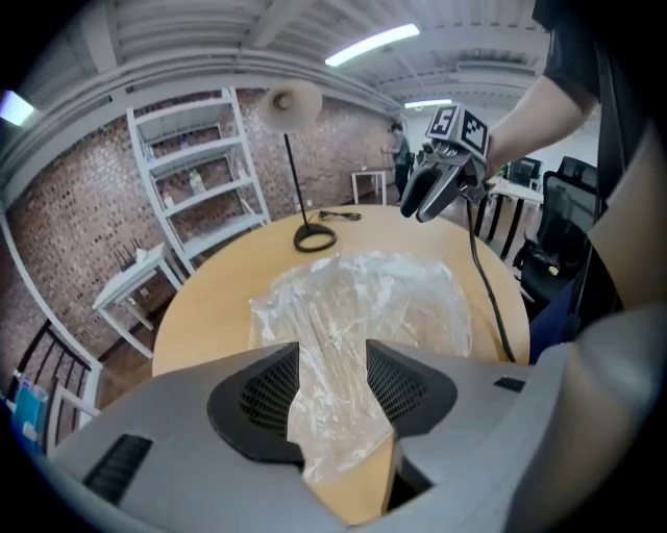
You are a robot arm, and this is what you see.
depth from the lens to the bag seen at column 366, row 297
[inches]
11.3 in
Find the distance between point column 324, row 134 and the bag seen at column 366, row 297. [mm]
3428 mm
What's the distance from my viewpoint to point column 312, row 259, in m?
0.433 m
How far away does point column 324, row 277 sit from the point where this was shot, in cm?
34.4 cm
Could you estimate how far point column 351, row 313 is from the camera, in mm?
265 mm
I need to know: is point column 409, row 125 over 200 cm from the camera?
yes
